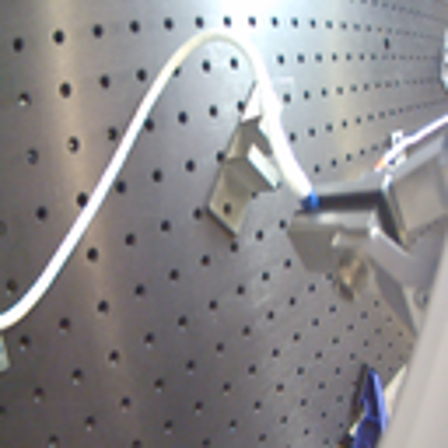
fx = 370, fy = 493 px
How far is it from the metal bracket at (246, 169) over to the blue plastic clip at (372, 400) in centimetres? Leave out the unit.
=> 23.9
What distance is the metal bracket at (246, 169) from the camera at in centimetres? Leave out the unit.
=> 24.4
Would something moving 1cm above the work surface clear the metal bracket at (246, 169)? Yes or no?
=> No
